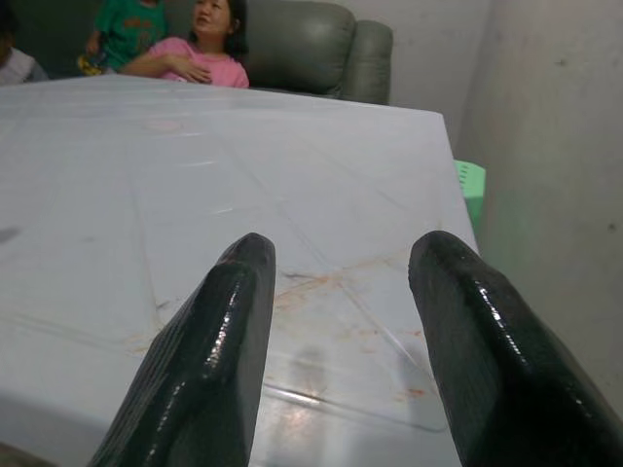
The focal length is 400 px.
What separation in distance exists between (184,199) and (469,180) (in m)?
0.699

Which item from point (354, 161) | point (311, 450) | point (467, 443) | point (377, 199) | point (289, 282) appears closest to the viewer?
point (467, 443)

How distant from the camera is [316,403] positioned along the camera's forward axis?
0.495 feet

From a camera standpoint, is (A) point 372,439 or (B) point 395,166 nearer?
(A) point 372,439

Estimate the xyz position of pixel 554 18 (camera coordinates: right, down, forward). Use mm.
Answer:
(554, -479, 889)

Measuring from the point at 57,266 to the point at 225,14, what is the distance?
1.487m

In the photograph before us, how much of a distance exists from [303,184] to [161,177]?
122 mm

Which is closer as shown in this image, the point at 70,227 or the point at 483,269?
the point at 483,269

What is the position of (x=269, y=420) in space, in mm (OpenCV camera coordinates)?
(-15, 70, 143)

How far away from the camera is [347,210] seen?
1.006ft

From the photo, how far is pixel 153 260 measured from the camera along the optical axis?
22.2 cm

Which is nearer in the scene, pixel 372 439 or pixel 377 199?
pixel 372 439

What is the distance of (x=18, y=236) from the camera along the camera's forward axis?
0.235 meters

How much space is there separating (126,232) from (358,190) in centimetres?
19.2

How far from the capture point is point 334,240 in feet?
0.858

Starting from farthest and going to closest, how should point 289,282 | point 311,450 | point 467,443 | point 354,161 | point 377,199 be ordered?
point 354,161 > point 377,199 > point 289,282 > point 311,450 > point 467,443

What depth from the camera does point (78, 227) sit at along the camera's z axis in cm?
24.8

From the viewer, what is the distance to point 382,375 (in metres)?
0.165

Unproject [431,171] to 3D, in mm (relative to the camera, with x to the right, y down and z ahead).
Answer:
(127, -61, 412)

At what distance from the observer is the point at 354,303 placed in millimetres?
204

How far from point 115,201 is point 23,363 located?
151 millimetres

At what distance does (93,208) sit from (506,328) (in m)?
0.280

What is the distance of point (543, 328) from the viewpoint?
0.063m
